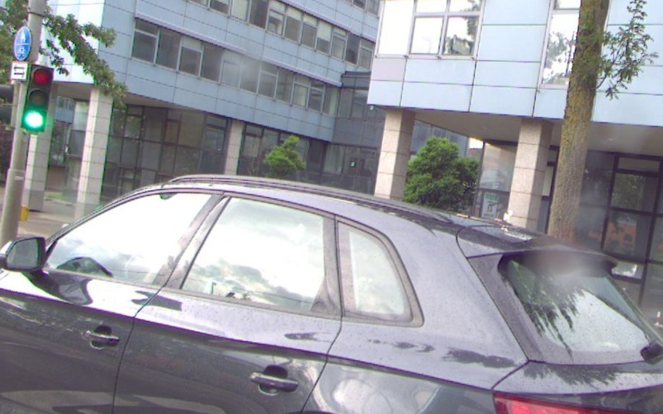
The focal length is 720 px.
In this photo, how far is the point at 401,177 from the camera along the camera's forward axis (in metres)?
23.2

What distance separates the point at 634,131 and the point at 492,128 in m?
5.88

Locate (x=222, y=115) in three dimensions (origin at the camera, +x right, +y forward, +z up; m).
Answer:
(-5.52, 39.37, 4.56)

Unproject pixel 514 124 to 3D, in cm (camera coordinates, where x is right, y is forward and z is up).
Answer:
(551, 2127, 242)

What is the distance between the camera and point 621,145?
2148 cm

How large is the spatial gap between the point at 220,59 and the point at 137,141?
21.3 feet

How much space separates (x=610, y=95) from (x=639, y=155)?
18.8 meters

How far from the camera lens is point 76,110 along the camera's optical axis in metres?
48.2

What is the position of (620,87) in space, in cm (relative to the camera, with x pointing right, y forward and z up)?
(244, 584, 98)

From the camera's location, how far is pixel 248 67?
4028 centimetres

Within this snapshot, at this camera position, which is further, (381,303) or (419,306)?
(381,303)

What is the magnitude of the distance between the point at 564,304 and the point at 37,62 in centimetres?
849

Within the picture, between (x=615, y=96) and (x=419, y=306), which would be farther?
(x=615, y=96)

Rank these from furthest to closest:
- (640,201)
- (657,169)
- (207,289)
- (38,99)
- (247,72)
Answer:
(247,72), (640,201), (657,169), (38,99), (207,289)

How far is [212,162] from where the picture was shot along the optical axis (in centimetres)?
3996

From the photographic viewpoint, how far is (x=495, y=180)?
28.5 metres

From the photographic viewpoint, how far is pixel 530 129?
19761 mm

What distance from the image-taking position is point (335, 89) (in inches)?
1794

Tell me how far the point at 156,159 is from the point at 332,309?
3919cm

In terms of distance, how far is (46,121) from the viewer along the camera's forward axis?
33.0ft

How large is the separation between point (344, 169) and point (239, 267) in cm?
4123

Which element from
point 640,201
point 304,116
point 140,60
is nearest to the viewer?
point 640,201

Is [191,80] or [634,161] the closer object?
[634,161]
